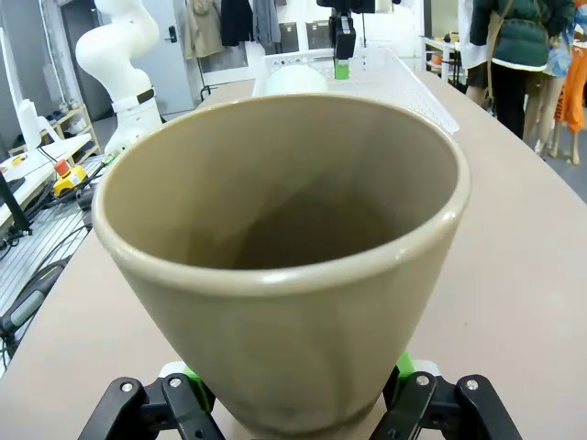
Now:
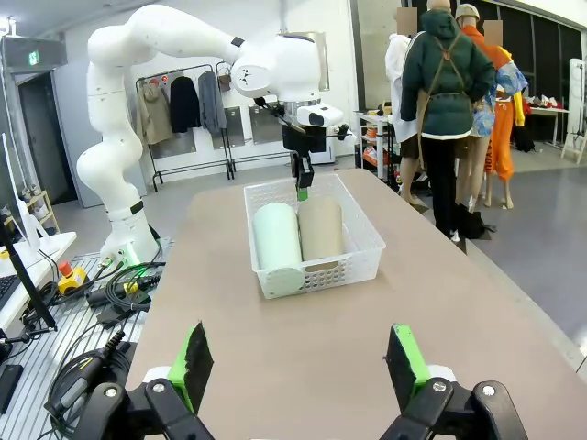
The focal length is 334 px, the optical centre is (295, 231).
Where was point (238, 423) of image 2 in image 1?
hidden
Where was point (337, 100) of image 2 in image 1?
[402, 24]
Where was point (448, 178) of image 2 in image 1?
[517, 113]
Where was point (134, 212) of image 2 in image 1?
[141, 101]
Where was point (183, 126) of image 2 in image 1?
[235, 40]
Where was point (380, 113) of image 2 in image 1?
[446, 40]
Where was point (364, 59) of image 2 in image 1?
out of view
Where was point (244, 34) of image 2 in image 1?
out of view
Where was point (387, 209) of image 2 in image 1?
[453, 109]
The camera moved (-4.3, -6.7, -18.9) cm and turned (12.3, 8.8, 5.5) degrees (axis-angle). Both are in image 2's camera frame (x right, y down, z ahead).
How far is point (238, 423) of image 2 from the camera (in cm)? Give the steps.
Same point in image 1: hidden, so can't triangulate
Depth: about 33.7 cm
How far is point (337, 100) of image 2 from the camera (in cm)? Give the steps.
Same point in image 1: (402, 24)
Lens distortion: too large to triangulate
Depth: about 394.3 cm
